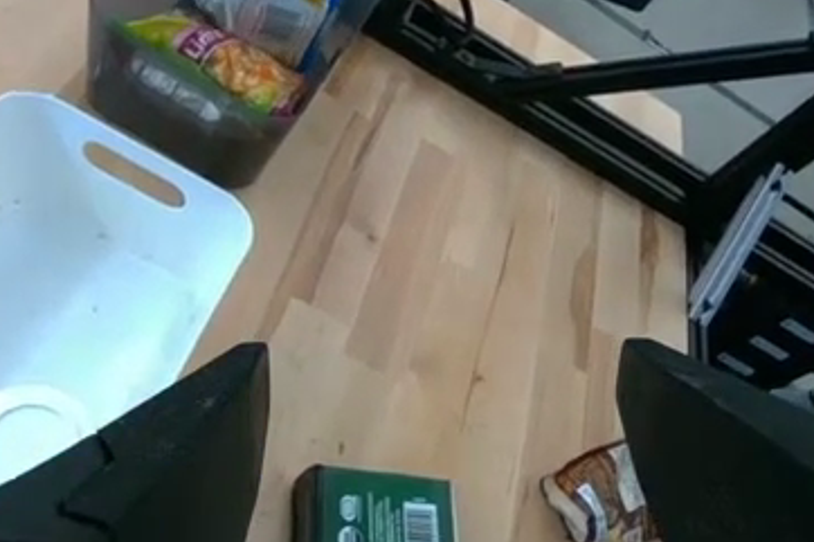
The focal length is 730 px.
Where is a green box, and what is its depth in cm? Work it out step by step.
Pixel: (372, 531)
Edges: (292, 526), (454, 539)
Size in pixels = sqrt((454 - 292)^2 + (539 - 526)^2) = 163 px
True size ≈ 8.5 cm
Distance = focal length * true size / size in pixels = 730 * 8.5 / 163 = 38.1 cm
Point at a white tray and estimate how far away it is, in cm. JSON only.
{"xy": [48, 282], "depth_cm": 38.5}
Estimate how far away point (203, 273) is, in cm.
41.1
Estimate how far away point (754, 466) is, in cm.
7.4
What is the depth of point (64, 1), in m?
0.50
